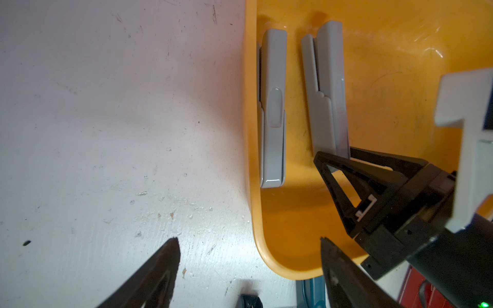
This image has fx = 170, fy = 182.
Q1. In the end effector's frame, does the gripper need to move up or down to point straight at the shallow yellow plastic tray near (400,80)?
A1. To aim directly at the shallow yellow plastic tray near (400,80), the end effector must shift, in its own frame, up.

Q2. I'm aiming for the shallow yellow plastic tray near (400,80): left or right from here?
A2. Hmm, right.

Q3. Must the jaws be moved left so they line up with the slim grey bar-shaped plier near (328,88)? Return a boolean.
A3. False

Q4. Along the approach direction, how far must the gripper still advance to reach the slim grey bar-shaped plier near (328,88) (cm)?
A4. The slim grey bar-shaped plier near (328,88) is 12.3 cm ahead.

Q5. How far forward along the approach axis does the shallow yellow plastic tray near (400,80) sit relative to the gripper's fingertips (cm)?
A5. Still 20.3 cm.

